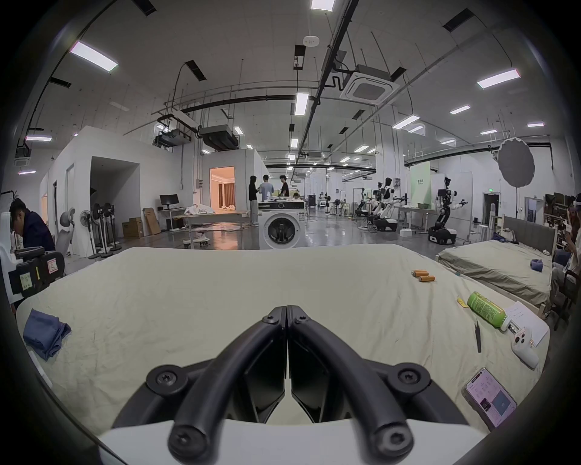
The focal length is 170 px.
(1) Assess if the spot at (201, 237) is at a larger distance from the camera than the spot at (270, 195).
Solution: No.
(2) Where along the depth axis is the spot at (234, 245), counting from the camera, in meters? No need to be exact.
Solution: 3.4
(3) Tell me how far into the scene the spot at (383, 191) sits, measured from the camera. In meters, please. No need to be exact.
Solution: 4.6
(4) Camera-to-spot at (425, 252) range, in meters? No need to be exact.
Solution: 2.5
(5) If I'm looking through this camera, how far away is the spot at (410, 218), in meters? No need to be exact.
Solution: 4.6
